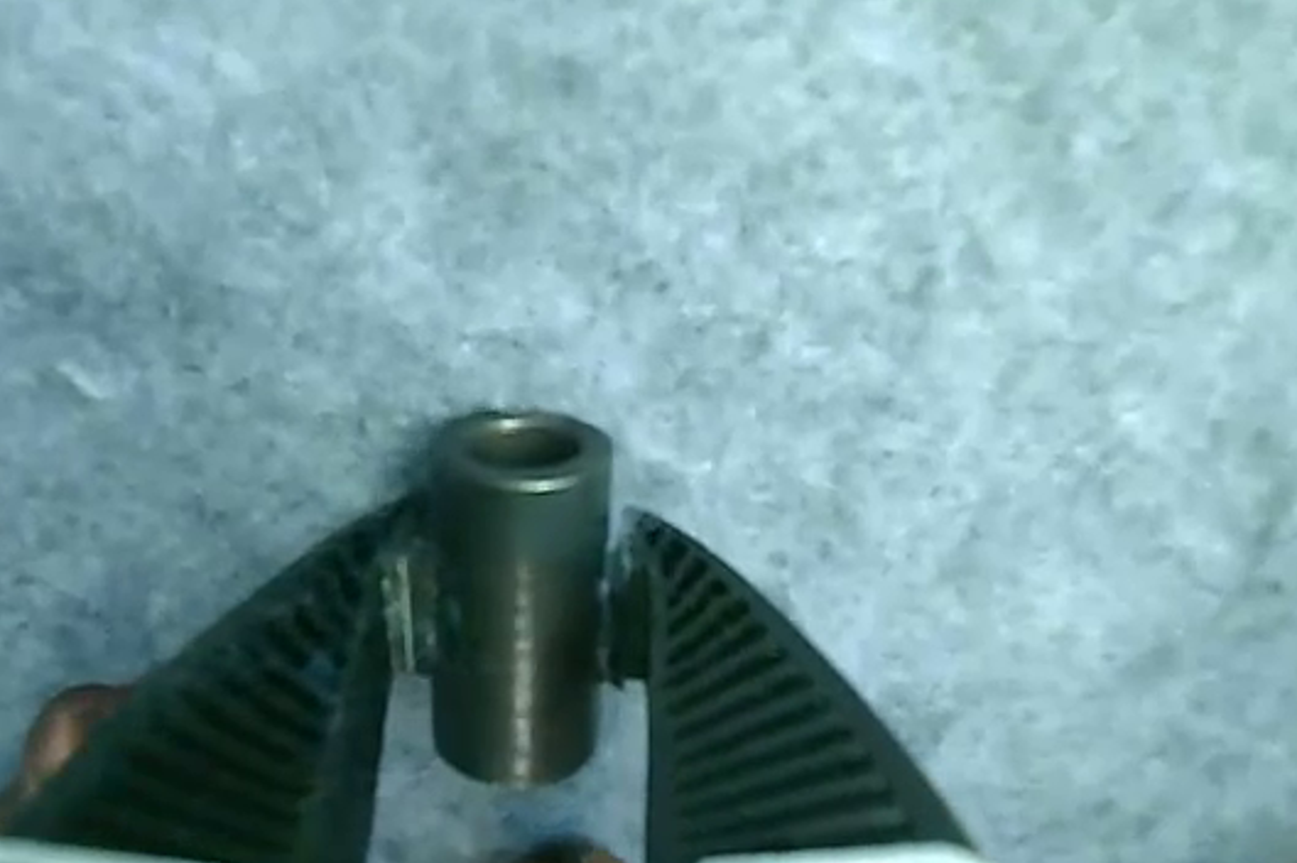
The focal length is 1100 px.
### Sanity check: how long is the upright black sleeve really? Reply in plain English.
Measured end to end, the upright black sleeve is approximately 37 millimeters.

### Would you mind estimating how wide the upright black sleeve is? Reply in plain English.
The upright black sleeve is roughly 17 millimeters across.

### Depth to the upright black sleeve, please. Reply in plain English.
Relative to the camera, the upright black sleeve sits at a depth of 104 millimeters.

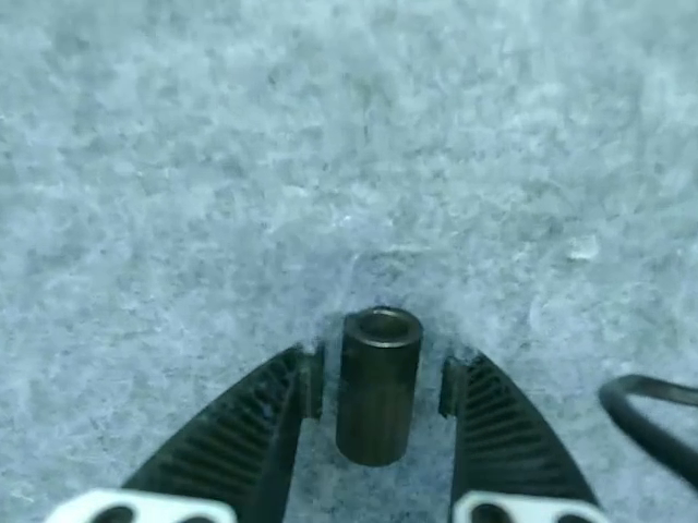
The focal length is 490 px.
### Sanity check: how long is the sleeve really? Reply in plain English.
Measured end to end, the sleeve is approximately 39 millimeters.

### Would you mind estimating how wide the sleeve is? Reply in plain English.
The sleeve is roughly 18 millimeters across.

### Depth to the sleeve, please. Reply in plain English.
Relative to the camera, the sleeve sits at a depth of 108 millimeters.

